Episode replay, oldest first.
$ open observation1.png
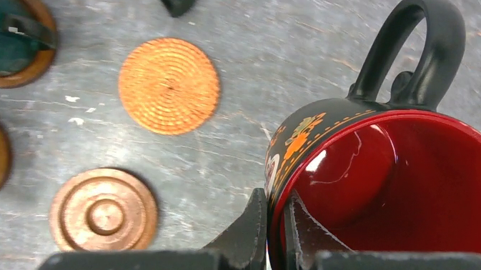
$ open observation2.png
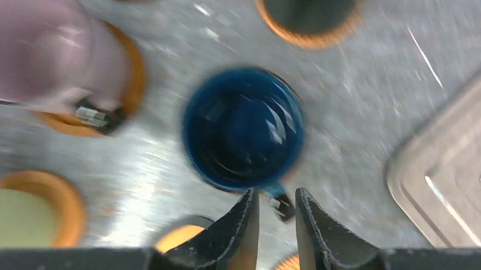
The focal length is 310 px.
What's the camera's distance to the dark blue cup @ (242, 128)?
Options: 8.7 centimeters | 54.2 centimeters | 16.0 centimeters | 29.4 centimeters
29.4 centimeters
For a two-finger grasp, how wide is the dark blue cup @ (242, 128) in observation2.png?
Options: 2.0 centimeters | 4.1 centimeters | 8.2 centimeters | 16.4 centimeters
8.2 centimeters
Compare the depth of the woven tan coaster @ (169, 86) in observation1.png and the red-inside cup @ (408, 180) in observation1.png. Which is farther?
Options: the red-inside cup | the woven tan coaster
the woven tan coaster
